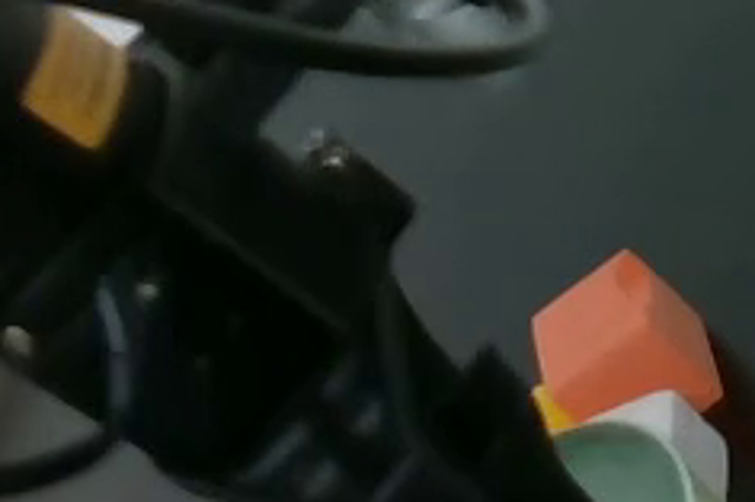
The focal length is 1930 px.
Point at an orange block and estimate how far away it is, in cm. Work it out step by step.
Location: (628, 337)
Endpoints: (536, 347), (701, 326)
Apparent size = sqrt((701 - 536)**2 + (347 - 326)**2) = 166 px
Real size ~ 4.5 cm
Depth = focal length * real size / apparent size = 1930 * 4.5 / 166 = 52.3 cm
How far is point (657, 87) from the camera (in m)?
0.639
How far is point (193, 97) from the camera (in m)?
0.325
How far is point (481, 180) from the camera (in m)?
0.672
